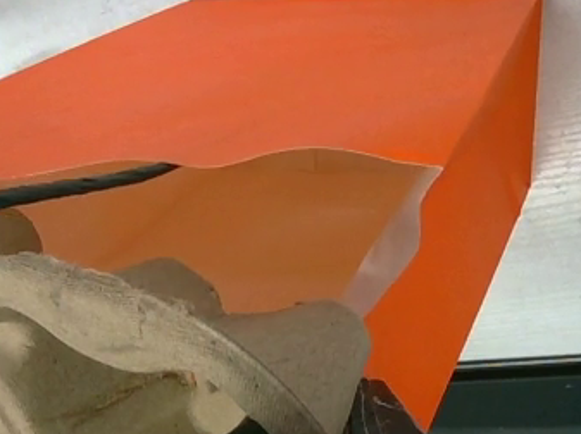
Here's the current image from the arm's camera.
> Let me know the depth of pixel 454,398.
46.4 cm.
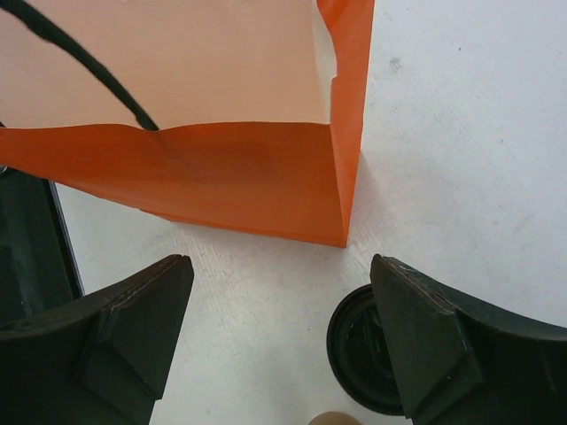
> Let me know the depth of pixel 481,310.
9.0 cm.
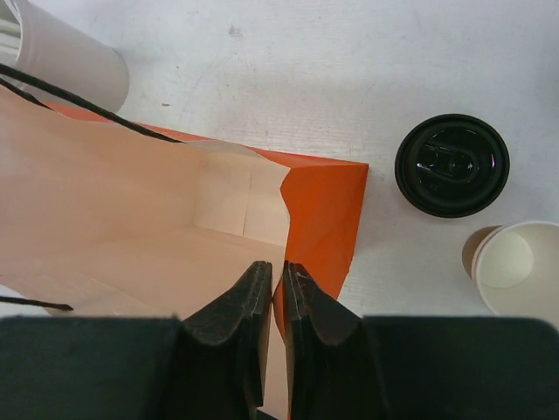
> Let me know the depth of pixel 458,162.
27.9 cm.
